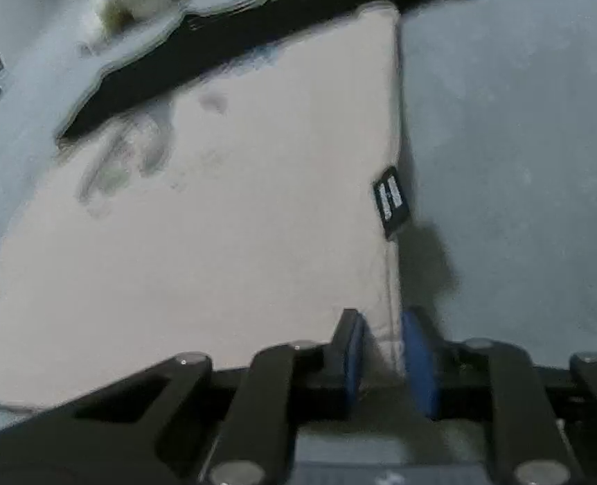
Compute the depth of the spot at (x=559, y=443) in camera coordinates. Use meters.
approximately 0.060 m
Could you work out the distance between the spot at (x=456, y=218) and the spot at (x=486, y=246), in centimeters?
approximately 2.1 cm
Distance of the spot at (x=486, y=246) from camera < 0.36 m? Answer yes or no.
yes
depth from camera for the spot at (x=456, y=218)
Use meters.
approximately 0.212 m
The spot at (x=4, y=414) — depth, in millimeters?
approximately 291 mm
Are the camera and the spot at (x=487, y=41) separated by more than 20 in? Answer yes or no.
no
